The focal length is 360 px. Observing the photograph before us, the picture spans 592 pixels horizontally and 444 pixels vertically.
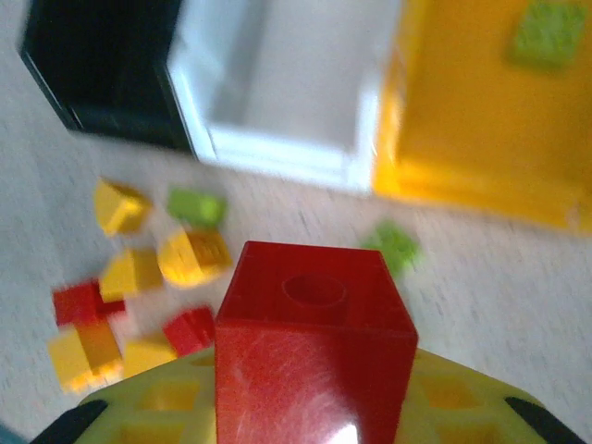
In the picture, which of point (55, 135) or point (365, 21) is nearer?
point (365, 21)

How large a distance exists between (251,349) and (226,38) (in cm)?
23.0

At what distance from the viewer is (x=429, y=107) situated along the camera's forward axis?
23.5 centimetres

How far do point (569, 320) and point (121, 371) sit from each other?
0.319 m

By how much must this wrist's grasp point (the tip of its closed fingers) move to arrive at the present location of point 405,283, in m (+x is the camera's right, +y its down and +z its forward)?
(0.070, 0.003, 0.144)

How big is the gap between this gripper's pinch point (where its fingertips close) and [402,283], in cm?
16.0

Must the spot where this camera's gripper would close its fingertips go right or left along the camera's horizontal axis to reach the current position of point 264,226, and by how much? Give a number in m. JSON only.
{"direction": "left", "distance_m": 0.026}

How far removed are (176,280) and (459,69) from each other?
0.227m

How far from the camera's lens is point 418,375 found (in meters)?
0.070

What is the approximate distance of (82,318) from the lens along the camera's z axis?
26.9 cm

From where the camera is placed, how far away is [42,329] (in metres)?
0.318

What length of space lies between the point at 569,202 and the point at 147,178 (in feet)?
0.939

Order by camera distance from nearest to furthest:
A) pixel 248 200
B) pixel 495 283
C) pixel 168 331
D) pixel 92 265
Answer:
pixel 495 283 → pixel 168 331 → pixel 248 200 → pixel 92 265

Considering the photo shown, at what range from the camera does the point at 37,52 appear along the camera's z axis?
0.240 metres

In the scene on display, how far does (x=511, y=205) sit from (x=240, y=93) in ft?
0.625

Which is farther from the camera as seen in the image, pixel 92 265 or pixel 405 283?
pixel 92 265

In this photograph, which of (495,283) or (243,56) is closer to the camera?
(495,283)

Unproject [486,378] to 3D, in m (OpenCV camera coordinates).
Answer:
(0.036, 0.029, 0.069)

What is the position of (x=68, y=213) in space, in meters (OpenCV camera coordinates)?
(-0.202, -0.011, 0.318)

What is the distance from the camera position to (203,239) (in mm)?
251

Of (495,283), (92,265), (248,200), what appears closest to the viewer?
(495,283)

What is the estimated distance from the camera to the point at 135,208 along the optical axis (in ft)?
0.904

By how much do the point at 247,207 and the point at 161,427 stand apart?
0.220m

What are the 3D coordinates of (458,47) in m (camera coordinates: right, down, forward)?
(0.104, -0.115, 0.232)

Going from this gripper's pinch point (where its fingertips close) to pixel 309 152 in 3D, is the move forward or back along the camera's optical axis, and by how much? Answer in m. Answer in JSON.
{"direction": "forward", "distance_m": 0.123}

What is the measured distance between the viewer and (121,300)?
0.292 metres

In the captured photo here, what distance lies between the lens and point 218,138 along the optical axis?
0.234m
